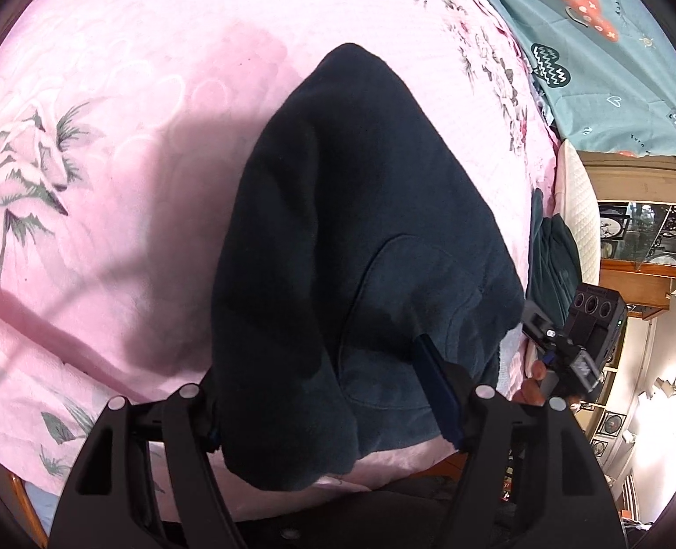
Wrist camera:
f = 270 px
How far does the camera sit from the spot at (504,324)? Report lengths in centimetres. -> Around 16.0 cm
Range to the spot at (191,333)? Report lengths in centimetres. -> Around 10.1 cm
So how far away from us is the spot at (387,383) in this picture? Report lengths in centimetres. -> Around 11.4 cm
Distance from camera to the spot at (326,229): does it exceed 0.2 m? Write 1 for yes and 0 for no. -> 0
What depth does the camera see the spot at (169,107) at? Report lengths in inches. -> Around 3.3 in
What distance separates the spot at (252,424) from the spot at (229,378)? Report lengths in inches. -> Around 0.6 in
